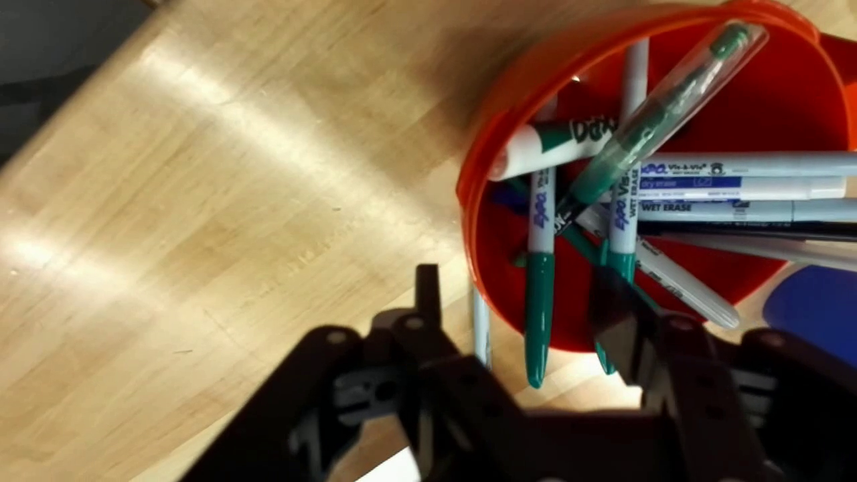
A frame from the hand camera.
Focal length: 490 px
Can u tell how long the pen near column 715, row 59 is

~90 millimetres

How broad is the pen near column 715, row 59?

~14 millimetres

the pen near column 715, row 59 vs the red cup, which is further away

the red cup

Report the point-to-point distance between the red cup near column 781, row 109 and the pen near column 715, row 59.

~67 millimetres

